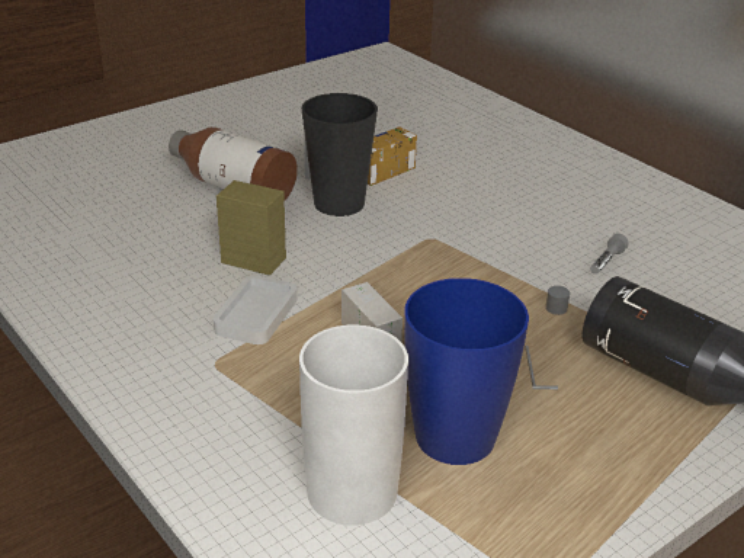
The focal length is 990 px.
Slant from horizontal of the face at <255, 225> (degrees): 90°
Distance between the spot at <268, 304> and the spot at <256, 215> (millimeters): 84 mm
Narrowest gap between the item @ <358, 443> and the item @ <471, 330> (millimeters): 18 mm
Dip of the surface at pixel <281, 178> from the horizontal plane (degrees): 90°
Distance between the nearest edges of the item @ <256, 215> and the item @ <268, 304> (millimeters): 22 mm
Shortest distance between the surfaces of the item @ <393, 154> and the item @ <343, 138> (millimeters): 20 mm
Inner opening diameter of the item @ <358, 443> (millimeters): 66 mm
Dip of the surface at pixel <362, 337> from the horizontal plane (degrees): 90°
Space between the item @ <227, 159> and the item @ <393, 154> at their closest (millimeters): 72 mm
